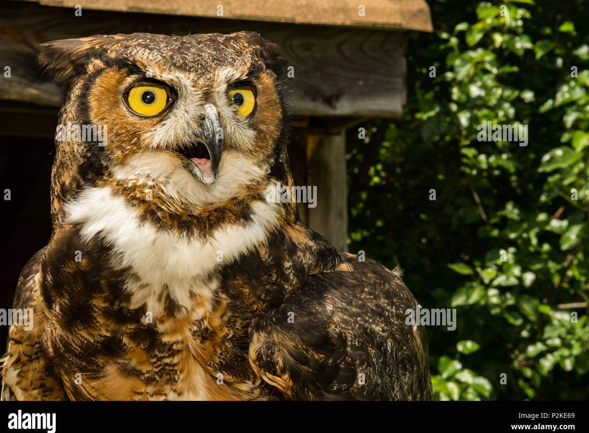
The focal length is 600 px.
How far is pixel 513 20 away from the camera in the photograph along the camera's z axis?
11.7 feet

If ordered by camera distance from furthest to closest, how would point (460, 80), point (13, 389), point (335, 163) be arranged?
point (460, 80)
point (335, 163)
point (13, 389)

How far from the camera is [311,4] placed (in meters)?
2.45

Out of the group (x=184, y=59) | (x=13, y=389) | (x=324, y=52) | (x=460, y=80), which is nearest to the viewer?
(x=184, y=59)

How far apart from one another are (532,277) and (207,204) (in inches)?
106

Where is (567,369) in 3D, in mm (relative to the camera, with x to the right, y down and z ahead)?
(1644, 923, 3628)

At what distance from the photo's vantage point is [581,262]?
3.64 meters

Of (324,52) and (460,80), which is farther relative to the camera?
(460,80)

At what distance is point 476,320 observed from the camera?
3.68 meters

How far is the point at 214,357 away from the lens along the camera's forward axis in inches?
61.5

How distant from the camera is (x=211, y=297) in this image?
1532 millimetres

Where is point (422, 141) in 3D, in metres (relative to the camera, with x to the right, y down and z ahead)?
(0.96, -0.56, 4.50)

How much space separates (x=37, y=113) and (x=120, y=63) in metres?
1.42

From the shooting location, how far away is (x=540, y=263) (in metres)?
3.69

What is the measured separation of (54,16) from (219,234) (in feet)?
3.98

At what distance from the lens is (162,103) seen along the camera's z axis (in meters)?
1.46

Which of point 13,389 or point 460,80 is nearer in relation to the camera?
point 13,389

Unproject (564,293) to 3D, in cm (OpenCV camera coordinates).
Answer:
(196, 56, 436)

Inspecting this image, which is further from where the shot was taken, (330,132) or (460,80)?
(460,80)

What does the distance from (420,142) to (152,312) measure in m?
3.38

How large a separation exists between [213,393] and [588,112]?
2898mm

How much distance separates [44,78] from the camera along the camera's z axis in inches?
85.6

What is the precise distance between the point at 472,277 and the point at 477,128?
3.46 feet
